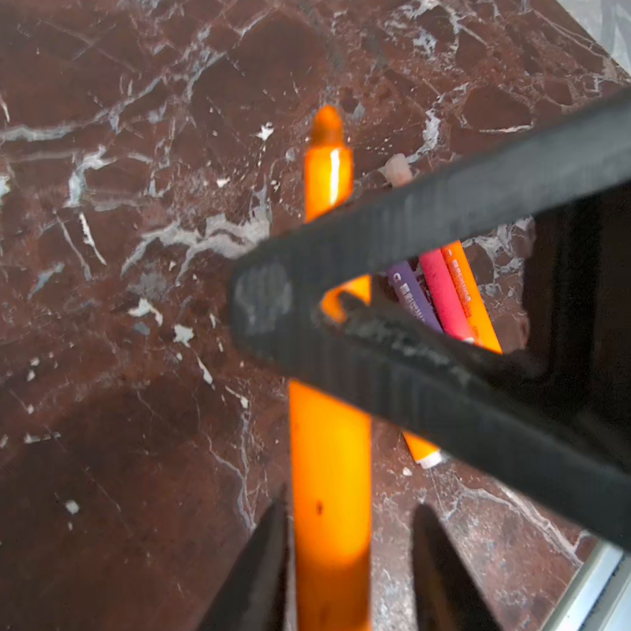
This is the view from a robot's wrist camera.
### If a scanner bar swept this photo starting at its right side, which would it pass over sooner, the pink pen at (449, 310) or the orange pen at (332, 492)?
the pink pen

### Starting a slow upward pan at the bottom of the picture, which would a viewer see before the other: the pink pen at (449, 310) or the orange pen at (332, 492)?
the orange pen

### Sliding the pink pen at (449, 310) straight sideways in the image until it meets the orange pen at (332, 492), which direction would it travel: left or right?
left

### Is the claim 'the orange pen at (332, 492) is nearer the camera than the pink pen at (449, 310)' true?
yes

